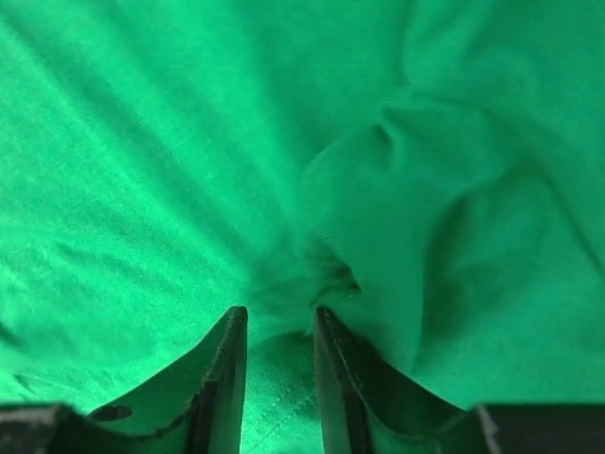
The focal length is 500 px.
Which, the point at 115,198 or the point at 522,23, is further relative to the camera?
the point at 115,198

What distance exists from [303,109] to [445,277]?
6.8 cm

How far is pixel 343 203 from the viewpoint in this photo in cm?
13.8

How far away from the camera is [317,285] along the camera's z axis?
0.16 m

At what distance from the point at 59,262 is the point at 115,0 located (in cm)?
9.1

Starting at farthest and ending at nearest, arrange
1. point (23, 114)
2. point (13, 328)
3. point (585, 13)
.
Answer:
point (13, 328) > point (23, 114) > point (585, 13)

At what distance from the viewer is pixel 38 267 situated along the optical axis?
0.17m

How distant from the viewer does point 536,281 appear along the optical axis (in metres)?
0.15

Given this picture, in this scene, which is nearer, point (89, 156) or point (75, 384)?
point (89, 156)

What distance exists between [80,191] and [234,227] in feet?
0.15

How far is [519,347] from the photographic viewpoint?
16.5 cm

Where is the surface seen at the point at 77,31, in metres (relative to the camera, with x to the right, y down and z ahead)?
(-0.054, -0.047, 0.120)

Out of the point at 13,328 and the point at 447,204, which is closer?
the point at 447,204

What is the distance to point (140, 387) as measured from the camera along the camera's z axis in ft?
0.28

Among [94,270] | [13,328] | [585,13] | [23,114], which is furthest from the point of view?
[13,328]

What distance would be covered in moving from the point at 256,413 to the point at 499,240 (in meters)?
0.10

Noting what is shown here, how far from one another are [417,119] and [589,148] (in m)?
0.04

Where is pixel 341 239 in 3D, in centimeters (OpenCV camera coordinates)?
(1.1, 0.3, 14.0)

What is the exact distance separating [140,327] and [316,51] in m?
0.11

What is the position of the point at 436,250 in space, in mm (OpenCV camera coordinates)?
(40, 7, 151)

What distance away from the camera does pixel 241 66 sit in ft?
0.40

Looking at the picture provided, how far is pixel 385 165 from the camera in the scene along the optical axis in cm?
13.8

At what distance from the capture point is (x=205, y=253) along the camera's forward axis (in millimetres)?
158
